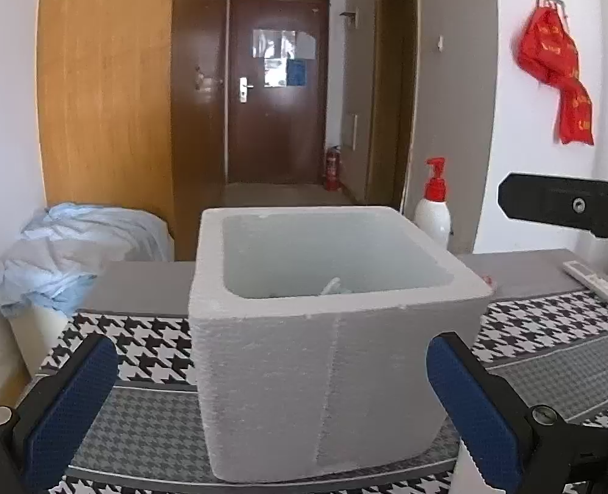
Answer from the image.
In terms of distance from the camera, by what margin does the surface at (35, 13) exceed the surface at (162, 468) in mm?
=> 724 mm
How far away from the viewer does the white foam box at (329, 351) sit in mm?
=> 193 mm
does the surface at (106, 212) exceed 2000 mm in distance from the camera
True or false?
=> False
